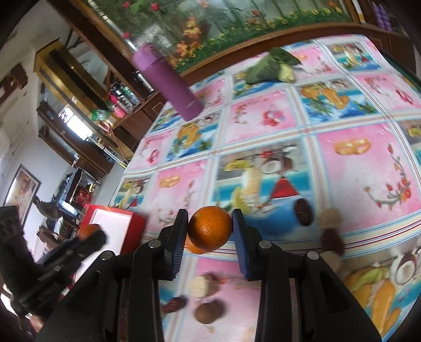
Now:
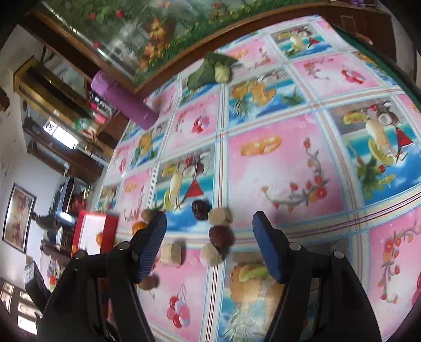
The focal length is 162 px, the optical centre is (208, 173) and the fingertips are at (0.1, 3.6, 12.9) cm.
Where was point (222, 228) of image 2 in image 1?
[335, 232]
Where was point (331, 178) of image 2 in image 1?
[411, 181]
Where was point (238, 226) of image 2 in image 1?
[346, 229]
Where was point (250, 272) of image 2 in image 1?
[360, 279]
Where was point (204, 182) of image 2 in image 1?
[297, 180]
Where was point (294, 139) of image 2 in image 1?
[379, 144]
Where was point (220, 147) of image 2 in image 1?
[308, 143]
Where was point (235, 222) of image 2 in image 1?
[343, 224]
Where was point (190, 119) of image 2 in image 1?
[256, 112]
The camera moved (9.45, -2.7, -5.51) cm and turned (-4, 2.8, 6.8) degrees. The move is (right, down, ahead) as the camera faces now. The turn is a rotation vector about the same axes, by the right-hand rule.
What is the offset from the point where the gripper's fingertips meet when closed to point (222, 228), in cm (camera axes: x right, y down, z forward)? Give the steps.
Match in image 1: (335, 232)
Lens distortion: too large to triangulate
Depth ~ 16.3 cm
Right of the camera ~ 1.4 cm
Down from the camera ~ 5.8 cm
From the fingertips = (right, down, depth) - fingertips = (1.4, 5.8, 16.3) - (0.1, 3.6, 12.9) = (1.3, 2.2, 3.4) cm
Between the fingers? no
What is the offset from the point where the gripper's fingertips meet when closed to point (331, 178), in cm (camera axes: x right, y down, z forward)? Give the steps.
Match in image 1: (411, 181)
Lens distortion: too large to triangulate
Depth ~ 12.5 cm
Right of the camera ~ 12.0 cm
Down from the camera ~ 0.5 cm
From the fingertips = (right, down, depth) - fingertips = (12.0, 0.5, 12.5) - (0.1, 3.6, 12.9) = (11.9, -3.1, -0.4) cm
Between the fingers? no
